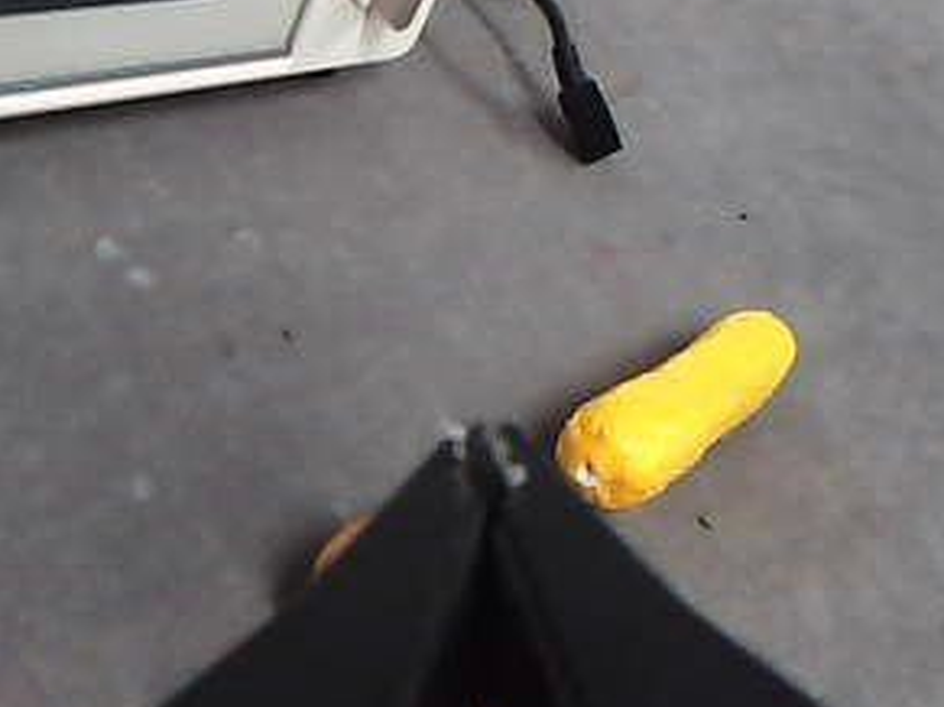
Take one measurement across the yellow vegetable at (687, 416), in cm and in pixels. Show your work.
Real span ~ 3.1 cm
Edges: (656, 370), (707, 446)
Span in pixels = sqrt((707 - 656)**2 + (446 - 370)**2) = 92 px
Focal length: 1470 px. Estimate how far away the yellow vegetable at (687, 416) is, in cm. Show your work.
Distance from the camera = focal length * real span / span in pixels = 1470 * 3.1 / 92 = 49.5 cm
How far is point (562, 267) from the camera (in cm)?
59.9
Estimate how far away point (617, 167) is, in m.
0.66
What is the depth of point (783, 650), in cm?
50.1
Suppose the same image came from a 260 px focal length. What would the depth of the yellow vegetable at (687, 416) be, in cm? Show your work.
Distance from the camera = focal length * real span / span in pixels = 260 * 3.1 / 92 = 8.8 cm
